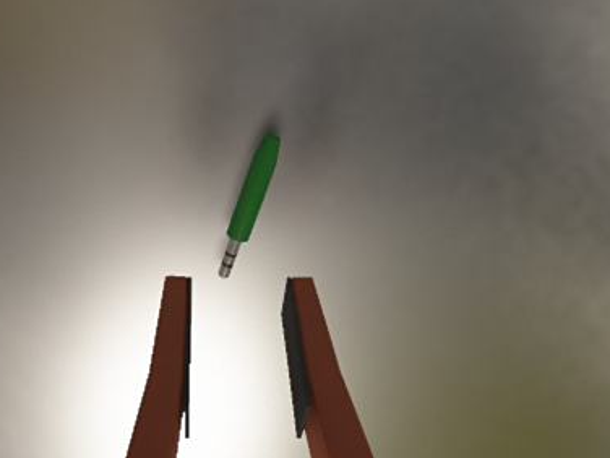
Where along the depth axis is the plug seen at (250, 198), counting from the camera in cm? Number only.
14.5
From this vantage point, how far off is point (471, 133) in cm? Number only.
15.1
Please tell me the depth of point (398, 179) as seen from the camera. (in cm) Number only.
15.5
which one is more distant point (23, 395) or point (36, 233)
point (23, 395)
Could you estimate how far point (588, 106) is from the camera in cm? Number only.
15.1
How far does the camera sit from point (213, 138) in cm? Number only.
14.3
